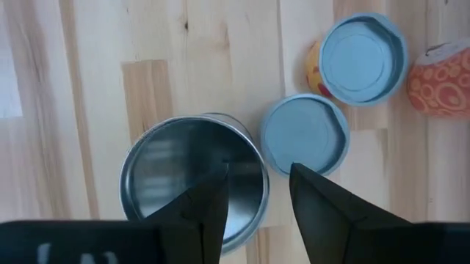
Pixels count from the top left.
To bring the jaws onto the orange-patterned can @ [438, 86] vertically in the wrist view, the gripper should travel 2.7 centimeters up.
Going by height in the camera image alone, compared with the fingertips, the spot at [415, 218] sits lower.
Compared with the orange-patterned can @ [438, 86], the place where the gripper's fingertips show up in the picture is lower.
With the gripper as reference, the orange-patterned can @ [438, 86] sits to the right.
